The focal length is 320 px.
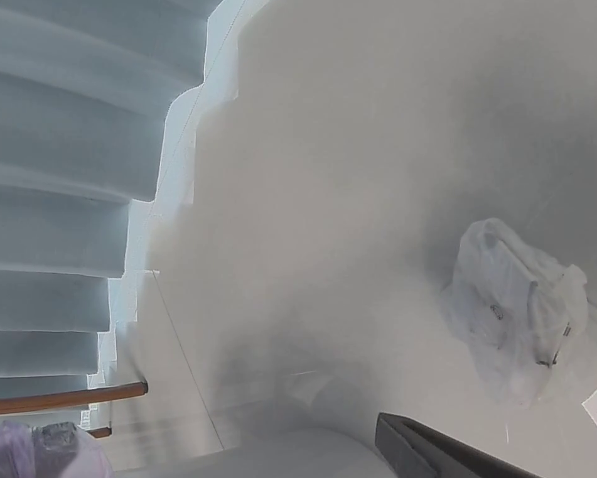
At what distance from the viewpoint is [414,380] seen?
23.7 centimetres

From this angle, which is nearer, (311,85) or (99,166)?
(311,85)

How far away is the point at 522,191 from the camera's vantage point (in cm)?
20.0

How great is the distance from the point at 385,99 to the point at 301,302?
20.1 cm

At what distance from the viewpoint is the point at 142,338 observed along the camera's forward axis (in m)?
0.57

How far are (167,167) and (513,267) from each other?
0.55 metres

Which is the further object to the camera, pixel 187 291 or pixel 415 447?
pixel 187 291

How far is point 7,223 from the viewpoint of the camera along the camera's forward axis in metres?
0.42

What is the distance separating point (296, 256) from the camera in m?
0.33

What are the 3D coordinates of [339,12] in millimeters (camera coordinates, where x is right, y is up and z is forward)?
(51, 239, 314)

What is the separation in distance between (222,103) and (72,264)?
40.1cm

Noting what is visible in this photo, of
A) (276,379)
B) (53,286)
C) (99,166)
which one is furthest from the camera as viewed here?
(53,286)

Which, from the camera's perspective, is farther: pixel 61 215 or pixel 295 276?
pixel 61 215

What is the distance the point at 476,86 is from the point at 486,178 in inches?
2.72

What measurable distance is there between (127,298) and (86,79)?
453 millimetres

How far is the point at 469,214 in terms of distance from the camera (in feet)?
0.73

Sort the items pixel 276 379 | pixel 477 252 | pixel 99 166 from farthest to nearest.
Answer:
1. pixel 99 166
2. pixel 276 379
3. pixel 477 252

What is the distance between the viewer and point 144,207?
61.1 centimetres

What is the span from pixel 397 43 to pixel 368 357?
270 millimetres

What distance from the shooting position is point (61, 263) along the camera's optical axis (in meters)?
0.49

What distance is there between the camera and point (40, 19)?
0.930ft

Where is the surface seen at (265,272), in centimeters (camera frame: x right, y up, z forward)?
(-3.6, -3.7, 35.6)

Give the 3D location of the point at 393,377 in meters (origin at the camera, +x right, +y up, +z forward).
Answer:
(0.079, -0.109, 0.248)
